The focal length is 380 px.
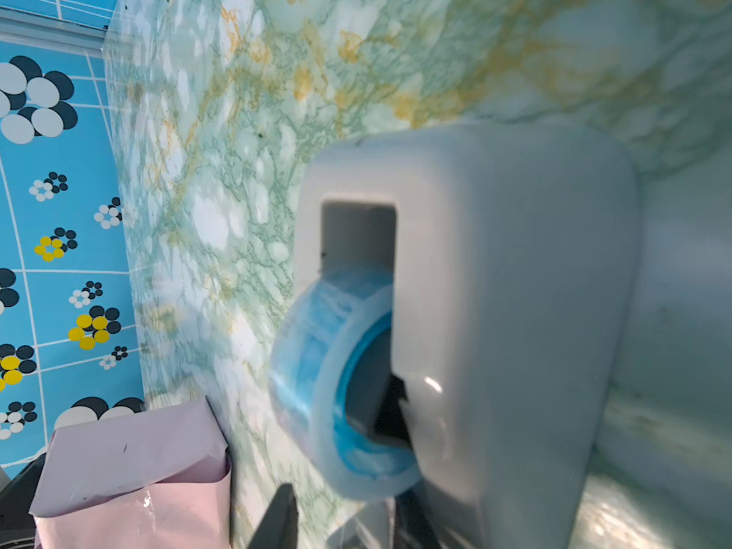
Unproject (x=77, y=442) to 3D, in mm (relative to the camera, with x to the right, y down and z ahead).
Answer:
(-246, 134, 299)

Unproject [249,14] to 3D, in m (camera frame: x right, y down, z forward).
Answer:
(-0.062, -0.127, 0.197)

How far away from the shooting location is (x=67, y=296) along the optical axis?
0.736m

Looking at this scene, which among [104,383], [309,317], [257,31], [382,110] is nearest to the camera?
[309,317]

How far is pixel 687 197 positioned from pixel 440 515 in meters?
0.075

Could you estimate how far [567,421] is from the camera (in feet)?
0.254

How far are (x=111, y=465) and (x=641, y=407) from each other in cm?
34.9

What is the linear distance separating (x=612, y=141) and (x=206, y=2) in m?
0.263

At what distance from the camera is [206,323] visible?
33.0cm

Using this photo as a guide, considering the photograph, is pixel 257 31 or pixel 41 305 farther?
pixel 41 305

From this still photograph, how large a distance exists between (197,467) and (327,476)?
0.283 metres

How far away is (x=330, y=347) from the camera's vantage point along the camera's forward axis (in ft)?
0.211

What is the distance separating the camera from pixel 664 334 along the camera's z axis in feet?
0.252

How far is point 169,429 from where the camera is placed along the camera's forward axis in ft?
1.050

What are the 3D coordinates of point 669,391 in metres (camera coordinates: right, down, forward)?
(0.059, 0.022, 0.077)

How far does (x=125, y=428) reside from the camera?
319mm

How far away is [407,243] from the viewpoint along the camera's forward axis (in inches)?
2.34

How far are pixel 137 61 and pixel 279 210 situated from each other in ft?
1.238

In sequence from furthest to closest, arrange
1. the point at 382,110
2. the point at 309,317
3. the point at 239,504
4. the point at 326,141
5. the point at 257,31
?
1. the point at 239,504
2. the point at 257,31
3. the point at 326,141
4. the point at 382,110
5. the point at 309,317

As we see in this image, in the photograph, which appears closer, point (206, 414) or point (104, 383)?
point (206, 414)

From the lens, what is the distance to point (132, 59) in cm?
44.7

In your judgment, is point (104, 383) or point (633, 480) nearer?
point (633, 480)

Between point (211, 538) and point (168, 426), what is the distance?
0.099 meters
